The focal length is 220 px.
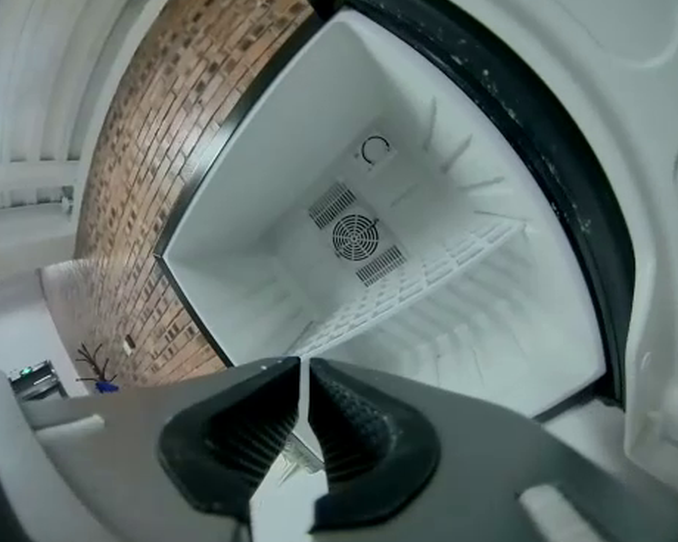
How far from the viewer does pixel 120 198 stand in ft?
2.505

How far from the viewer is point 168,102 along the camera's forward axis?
1.822 ft

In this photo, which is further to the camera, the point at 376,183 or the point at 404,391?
the point at 376,183

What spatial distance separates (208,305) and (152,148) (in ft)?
2.764

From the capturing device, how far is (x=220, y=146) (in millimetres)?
189

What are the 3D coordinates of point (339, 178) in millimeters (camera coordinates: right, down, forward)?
(4, -160, 371)

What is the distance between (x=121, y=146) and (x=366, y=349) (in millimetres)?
1349

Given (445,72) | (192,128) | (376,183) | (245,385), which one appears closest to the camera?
(245,385)

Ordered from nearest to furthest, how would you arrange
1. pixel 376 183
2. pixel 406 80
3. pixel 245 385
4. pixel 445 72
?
pixel 245 385 → pixel 445 72 → pixel 406 80 → pixel 376 183

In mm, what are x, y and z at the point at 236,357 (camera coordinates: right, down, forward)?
(-140, 124, 285)

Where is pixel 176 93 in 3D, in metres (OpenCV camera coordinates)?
(-0.578, -0.650, 0.538)

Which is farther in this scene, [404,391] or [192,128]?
[192,128]

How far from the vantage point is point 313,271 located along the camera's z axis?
43.8 centimetres

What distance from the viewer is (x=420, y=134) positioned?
252mm

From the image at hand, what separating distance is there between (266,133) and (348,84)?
0.110m

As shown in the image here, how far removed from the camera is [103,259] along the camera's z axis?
0.970 m

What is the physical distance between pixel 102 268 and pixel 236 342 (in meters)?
1.579

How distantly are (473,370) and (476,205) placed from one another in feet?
0.755

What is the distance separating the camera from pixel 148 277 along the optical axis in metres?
0.833

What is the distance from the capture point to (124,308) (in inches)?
39.81

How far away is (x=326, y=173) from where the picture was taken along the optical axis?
14.69 inches

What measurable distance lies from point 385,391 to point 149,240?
109.6cm

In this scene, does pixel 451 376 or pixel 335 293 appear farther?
pixel 335 293
